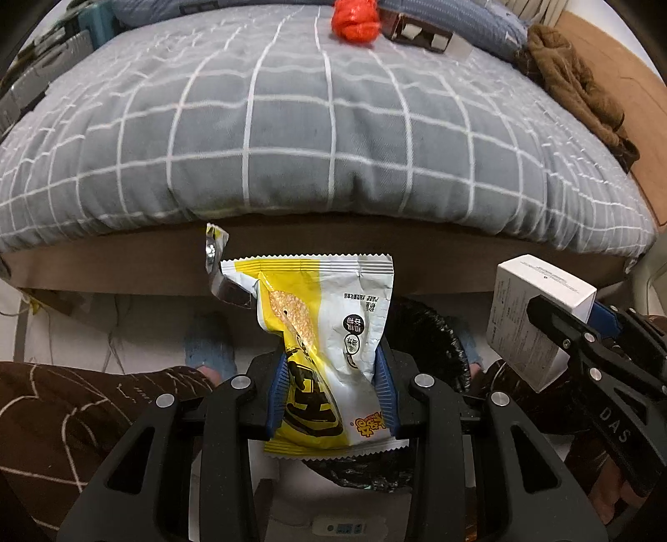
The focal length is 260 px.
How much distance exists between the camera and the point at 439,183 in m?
0.143

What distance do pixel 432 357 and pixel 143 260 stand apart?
43.2cm

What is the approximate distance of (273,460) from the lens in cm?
46.0

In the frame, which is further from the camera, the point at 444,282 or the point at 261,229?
the point at 444,282

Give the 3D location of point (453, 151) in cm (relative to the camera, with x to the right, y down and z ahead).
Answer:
(7.9, -7.8, 13.8)

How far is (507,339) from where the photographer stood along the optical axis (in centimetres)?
14.5

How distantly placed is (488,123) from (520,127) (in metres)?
0.052

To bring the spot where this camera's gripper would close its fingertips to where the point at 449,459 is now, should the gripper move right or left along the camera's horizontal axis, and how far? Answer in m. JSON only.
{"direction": "right", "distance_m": 0.028}

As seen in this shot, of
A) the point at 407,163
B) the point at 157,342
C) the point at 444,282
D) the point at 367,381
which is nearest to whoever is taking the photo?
the point at 367,381

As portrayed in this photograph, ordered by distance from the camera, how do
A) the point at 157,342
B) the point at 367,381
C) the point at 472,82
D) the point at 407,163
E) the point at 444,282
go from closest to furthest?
the point at 367,381 < the point at 407,163 < the point at 472,82 < the point at 444,282 < the point at 157,342

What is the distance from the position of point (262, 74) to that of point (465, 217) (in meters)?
0.169

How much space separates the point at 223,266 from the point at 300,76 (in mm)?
128

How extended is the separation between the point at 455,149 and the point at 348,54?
0.432 feet

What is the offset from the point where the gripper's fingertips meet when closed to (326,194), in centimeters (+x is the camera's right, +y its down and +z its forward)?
(-0.2, -8.0, 1.3)

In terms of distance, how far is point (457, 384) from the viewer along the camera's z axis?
33.5 cm

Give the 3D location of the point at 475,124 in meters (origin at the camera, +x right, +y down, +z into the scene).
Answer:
(0.102, -0.106, 0.139)

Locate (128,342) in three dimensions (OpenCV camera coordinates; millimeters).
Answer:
(-531, 179, 501)

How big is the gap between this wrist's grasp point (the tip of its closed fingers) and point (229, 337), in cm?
47.8

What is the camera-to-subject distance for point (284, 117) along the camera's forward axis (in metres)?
0.124

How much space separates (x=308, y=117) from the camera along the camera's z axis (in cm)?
12.6

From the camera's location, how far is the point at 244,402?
6.8 centimetres

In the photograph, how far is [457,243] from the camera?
24.2 cm

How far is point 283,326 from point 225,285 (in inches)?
1.48

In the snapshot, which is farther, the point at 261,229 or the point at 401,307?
the point at 401,307

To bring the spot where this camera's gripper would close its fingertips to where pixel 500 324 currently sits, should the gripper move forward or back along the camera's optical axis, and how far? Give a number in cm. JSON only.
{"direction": "forward", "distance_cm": 2.2}

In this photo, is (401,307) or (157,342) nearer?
(401,307)

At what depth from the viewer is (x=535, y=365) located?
0.120 m
